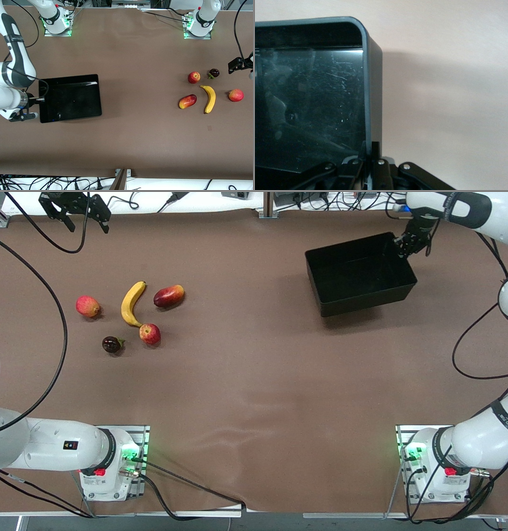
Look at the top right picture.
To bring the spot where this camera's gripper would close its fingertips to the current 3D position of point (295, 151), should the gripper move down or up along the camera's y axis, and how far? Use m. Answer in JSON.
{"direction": "down", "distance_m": 0.026}

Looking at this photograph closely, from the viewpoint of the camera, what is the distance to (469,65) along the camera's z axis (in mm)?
259

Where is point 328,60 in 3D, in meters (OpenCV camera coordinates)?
(-0.071, -0.046, 0.201)

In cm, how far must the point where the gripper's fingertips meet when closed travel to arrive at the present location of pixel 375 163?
4.9

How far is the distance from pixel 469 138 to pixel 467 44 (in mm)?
181

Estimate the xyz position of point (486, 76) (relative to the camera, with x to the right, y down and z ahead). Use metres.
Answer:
(0.179, -0.034, 0.262)

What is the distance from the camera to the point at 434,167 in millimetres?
332

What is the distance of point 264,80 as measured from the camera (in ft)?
0.72

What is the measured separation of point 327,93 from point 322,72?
0.03 m

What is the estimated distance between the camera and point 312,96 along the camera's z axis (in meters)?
0.21

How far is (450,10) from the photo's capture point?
235 mm

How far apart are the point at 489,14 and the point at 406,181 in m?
0.27

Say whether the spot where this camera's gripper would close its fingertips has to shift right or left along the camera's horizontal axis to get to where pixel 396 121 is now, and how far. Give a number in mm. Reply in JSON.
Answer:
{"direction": "right", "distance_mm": 38}

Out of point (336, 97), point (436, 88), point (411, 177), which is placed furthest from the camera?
point (436, 88)

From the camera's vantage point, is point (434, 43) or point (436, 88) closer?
point (434, 43)

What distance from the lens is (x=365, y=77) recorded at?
0.11 meters

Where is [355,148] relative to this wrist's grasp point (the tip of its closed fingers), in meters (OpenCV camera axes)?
(-0.029, 0.017, 0.059)

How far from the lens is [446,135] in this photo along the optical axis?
1.002 ft

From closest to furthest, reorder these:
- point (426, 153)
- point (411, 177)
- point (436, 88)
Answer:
1. point (411, 177)
2. point (436, 88)
3. point (426, 153)

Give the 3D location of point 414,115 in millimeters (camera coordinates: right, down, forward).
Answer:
(62, 39, 297)

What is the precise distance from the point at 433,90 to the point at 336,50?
17.9 centimetres

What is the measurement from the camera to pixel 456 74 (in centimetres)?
26.6

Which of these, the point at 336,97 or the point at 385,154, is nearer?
the point at 336,97

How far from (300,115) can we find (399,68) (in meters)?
0.18

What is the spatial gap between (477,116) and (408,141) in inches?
5.48

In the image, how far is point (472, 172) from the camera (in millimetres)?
329

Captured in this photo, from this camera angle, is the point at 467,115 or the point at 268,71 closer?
the point at 268,71
